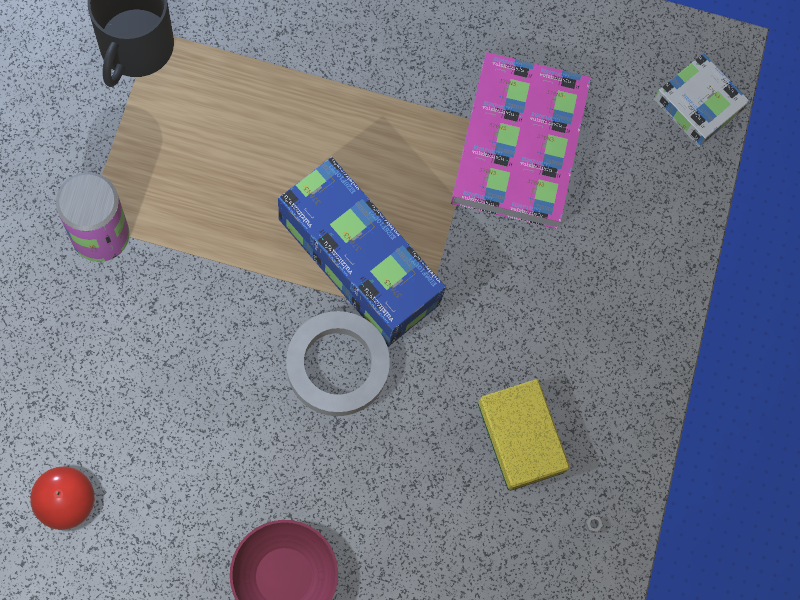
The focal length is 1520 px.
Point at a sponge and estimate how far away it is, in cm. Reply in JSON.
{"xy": [523, 435], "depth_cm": 167.4}
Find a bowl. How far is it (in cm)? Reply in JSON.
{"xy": [284, 564], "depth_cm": 164.7}
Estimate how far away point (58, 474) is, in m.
1.604
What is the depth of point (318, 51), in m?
1.814
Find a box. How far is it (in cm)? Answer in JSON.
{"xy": [360, 250], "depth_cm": 166.9}
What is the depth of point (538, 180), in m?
1.759
